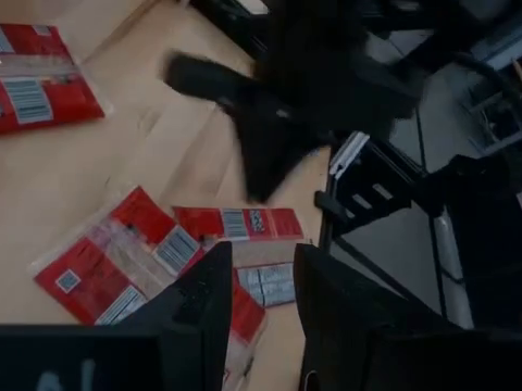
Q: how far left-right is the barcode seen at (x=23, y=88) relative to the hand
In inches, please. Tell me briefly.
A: Around 7.3 inches to the left.
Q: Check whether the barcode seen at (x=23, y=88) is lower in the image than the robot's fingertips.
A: No.
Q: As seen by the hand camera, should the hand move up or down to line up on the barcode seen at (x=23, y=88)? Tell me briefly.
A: That's a move up.
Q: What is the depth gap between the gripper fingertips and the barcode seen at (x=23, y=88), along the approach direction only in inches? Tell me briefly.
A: 8.1 inches or so.
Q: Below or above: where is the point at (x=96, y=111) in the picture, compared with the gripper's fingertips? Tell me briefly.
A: The point at (x=96, y=111) appears above the gripper's fingertips in the picture.
